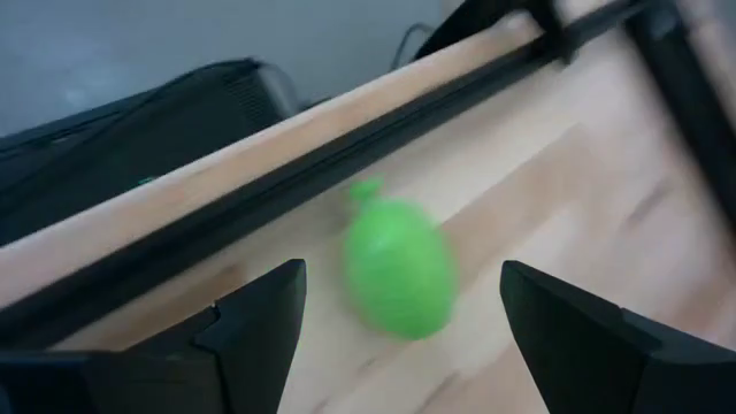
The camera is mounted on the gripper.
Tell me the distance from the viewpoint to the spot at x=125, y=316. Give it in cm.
15.3 cm
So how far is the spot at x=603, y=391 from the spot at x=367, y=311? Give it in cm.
11.9 cm
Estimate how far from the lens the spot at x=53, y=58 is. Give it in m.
0.859 m
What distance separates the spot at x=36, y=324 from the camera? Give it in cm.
12.9 cm
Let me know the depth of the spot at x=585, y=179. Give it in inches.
11.1 in
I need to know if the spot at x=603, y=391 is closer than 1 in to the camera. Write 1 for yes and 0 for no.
0
